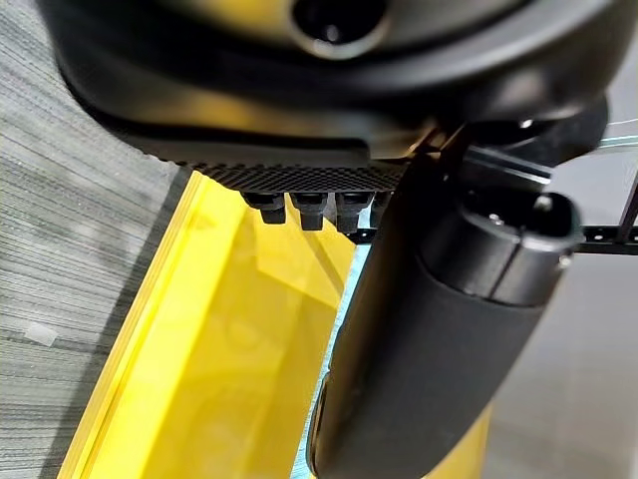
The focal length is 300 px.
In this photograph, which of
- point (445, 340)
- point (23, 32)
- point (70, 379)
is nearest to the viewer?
point (445, 340)

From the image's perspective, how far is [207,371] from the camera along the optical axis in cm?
51.0

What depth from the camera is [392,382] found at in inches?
3.27

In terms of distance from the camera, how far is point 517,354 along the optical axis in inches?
2.80

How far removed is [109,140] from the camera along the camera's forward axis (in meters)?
0.527

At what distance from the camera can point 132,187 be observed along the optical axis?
1.831 ft

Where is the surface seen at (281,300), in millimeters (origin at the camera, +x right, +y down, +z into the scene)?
(-106, 103, 620)

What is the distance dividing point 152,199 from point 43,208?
0.515 feet

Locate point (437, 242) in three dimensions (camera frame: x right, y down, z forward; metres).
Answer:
(0.022, -0.002, 0.063)

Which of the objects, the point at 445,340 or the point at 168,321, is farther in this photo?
the point at 168,321

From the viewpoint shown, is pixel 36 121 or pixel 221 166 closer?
pixel 221 166

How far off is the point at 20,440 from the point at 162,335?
294 millimetres

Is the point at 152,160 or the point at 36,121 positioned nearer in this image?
the point at 36,121

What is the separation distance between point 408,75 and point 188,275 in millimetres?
495

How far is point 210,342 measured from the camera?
510mm

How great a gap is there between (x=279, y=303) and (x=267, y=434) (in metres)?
0.265

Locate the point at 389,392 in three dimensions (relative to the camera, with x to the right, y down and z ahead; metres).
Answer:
(0.016, 0.040, 0.085)

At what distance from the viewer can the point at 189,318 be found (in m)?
0.482

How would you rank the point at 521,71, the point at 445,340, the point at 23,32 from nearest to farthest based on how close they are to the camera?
the point at 521,71 → the point at 445,340 → the point at 23,32

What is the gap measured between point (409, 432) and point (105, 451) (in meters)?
0.509

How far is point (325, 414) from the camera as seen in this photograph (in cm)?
11.1

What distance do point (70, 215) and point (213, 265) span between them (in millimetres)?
246

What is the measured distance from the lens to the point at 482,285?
0.062m
